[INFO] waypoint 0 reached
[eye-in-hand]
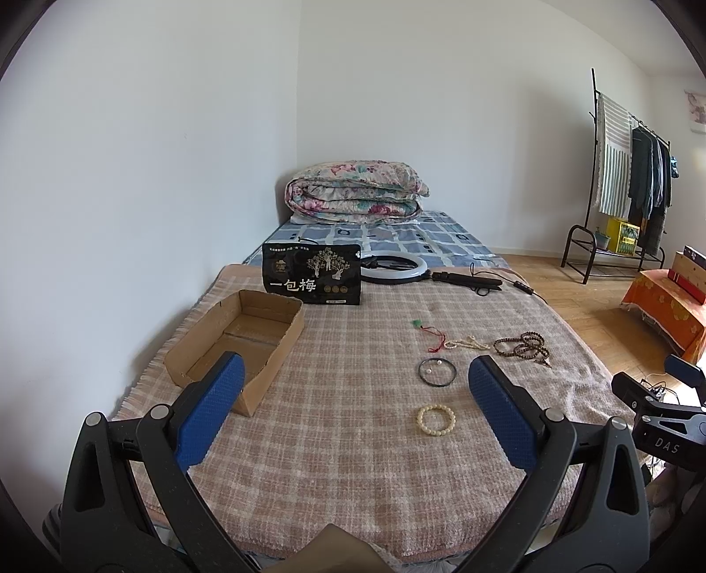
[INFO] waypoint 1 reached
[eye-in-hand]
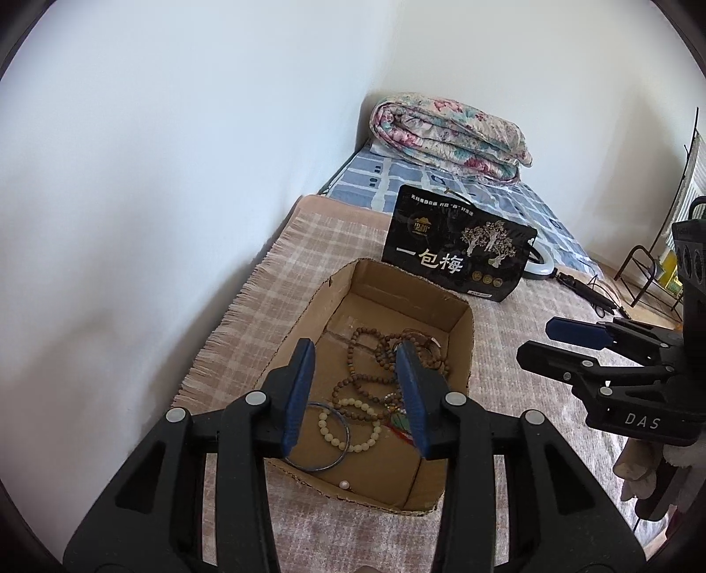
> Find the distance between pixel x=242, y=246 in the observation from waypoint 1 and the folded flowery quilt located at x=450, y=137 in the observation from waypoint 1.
1.01 m.
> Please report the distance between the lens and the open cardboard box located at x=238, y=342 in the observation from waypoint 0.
0.50 m.
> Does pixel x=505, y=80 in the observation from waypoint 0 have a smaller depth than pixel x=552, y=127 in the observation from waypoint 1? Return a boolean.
False
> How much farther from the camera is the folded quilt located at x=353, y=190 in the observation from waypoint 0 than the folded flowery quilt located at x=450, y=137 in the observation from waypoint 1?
0.36 m.
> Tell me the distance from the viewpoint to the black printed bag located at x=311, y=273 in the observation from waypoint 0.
0.64 m.
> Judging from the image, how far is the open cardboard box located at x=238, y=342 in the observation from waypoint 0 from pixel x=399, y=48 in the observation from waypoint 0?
1.99 m.
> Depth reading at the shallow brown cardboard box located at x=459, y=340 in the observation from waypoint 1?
0.31 m.
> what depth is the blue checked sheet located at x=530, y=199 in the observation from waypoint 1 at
1.15 m.
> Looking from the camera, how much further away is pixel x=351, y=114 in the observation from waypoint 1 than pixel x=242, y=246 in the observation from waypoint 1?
0.46 m.
